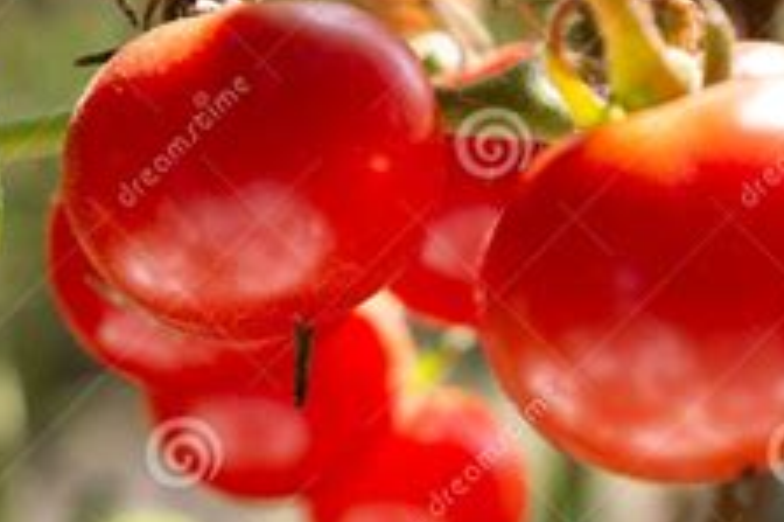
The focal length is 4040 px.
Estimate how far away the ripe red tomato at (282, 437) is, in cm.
43.6
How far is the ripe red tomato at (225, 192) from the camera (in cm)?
35.7
